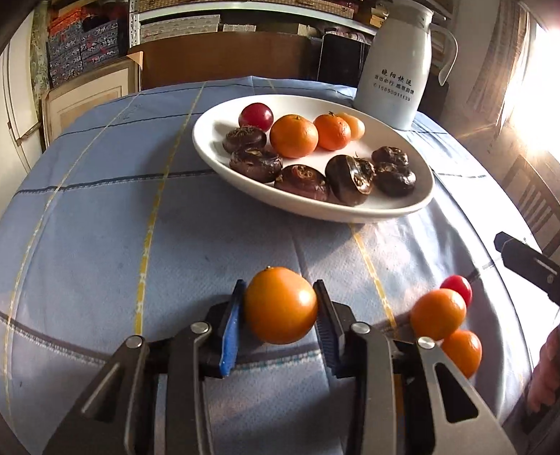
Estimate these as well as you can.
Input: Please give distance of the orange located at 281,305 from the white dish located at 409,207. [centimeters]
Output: 11.3 cm
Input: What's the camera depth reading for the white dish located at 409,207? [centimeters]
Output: 13.8 cm
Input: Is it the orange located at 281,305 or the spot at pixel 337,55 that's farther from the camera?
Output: the spot at pixel 337,55
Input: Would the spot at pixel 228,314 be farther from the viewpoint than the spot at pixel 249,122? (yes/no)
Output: no
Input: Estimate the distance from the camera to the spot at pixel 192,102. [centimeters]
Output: 32.7 cm
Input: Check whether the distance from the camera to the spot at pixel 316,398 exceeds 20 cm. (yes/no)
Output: no
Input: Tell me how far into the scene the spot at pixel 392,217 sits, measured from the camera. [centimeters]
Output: 13.6 cm
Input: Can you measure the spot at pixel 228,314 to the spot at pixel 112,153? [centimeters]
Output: 25.9 cm
